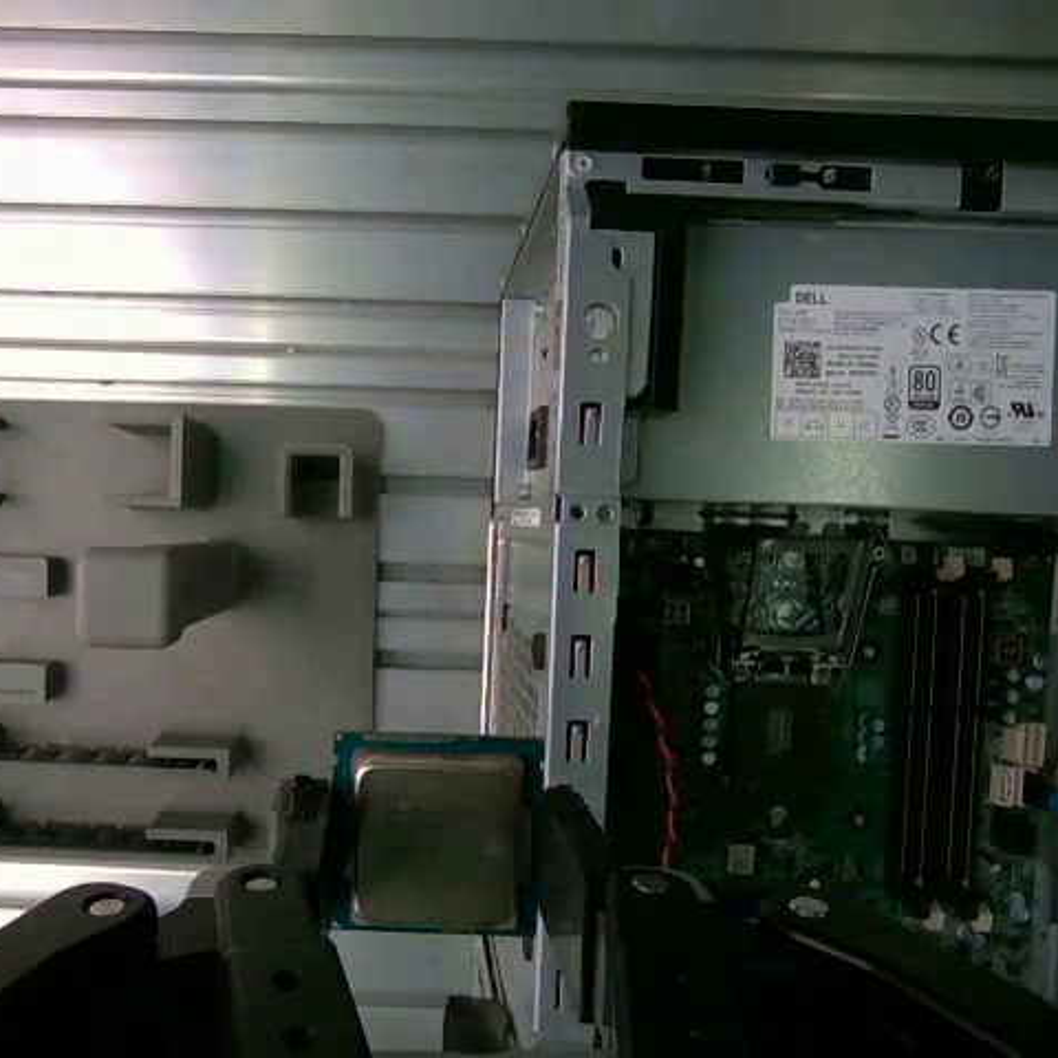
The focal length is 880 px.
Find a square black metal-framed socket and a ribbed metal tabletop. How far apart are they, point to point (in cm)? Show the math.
Square black metal-framed socket: pixel (807, 589), depth ≈ 37.7 cm
Ribbed metal tabletop: pixel (144, 265), depth ≈ 39.8 cm
Difference in the image plane ≈ 32.9 cm
Depth difference = 39.8 − 37.7 = 2.1 cm
Distance = √(difference in the image plane² + depth difference²) = √(32.9² + 2.1²) = 33.0 cm
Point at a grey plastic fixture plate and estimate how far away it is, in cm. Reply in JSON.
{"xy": [36, 642], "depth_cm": 39.5}
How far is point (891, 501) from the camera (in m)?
0.239
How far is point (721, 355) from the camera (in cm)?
23.8
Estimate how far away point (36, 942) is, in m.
0.091
